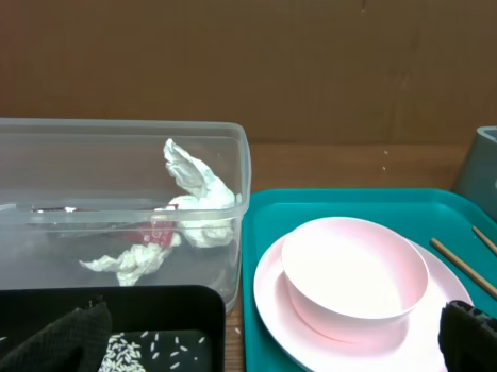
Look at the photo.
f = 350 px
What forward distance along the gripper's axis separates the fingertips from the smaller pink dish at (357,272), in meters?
0.184 m
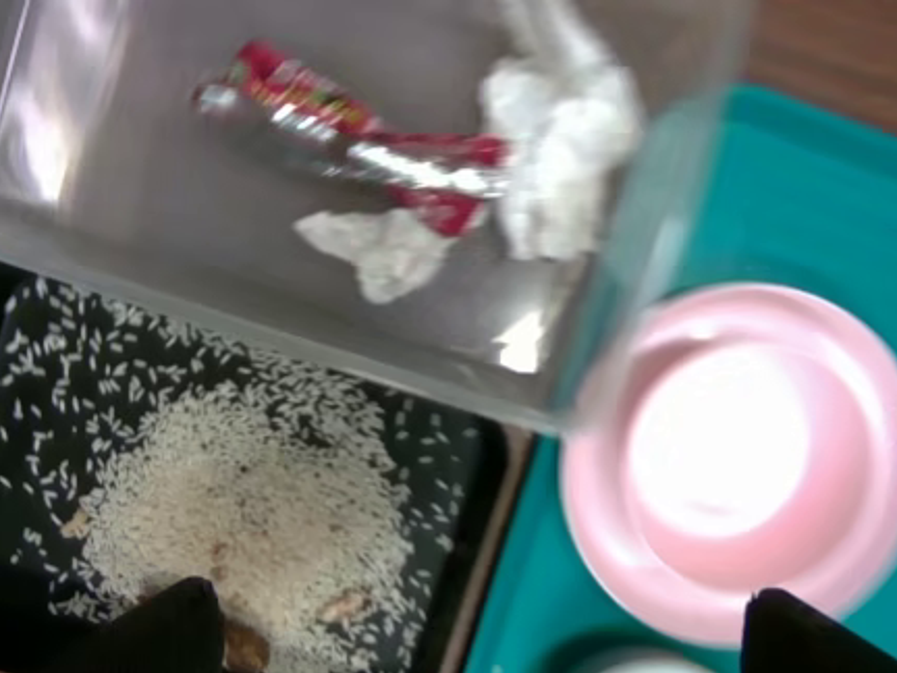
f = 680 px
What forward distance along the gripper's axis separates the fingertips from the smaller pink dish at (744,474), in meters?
0.205 m
